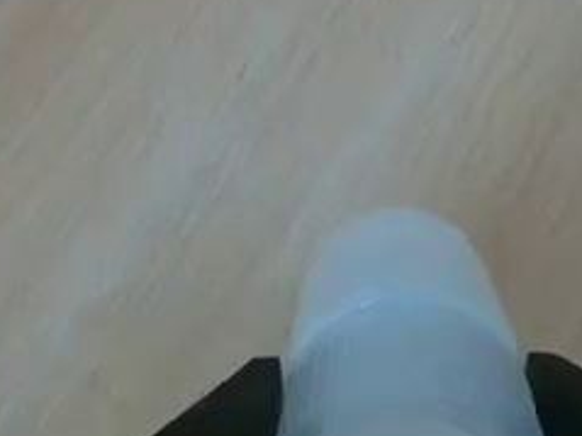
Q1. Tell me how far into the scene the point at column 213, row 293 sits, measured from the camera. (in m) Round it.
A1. 0.16 m.

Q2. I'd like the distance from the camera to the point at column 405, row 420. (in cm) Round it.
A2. 8 cm.

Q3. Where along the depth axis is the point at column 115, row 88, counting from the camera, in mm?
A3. 163 mm.

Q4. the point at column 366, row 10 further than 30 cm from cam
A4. No.

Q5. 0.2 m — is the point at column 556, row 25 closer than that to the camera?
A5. Yes.

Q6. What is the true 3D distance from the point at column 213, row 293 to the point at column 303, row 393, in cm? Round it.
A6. 7 cm.

